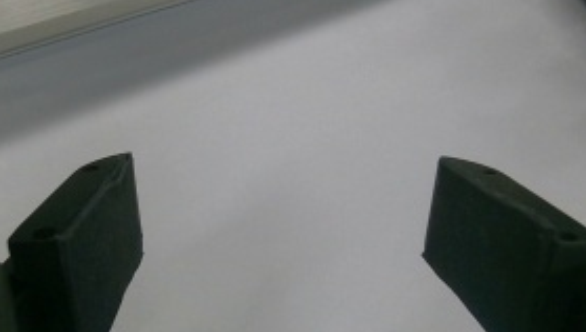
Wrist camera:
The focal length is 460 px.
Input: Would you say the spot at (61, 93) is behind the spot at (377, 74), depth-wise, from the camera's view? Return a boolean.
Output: false
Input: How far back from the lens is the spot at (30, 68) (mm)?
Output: 204
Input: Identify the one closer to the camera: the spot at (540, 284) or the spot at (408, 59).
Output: spot at (540, 284)
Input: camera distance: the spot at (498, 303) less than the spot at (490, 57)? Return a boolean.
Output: true
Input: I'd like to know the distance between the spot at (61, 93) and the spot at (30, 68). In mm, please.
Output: 21
